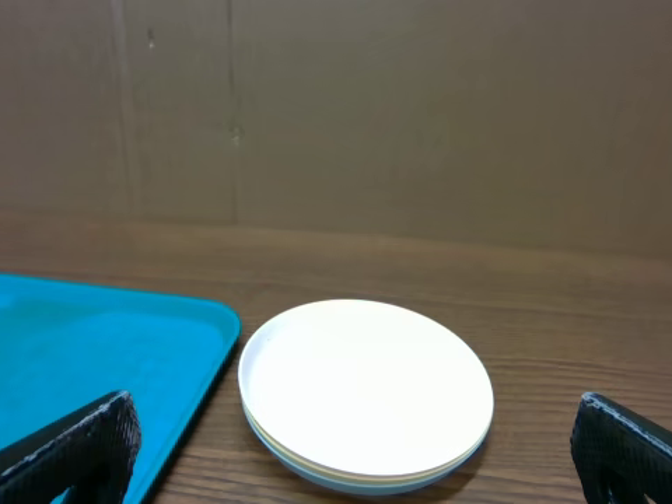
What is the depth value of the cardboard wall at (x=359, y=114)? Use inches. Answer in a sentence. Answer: It's 22.9 inches away.
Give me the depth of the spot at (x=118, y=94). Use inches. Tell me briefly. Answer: Somewhere near 23.6 inches.
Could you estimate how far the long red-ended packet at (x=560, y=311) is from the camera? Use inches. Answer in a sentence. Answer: This photo doesn't show any long red-ended packet.
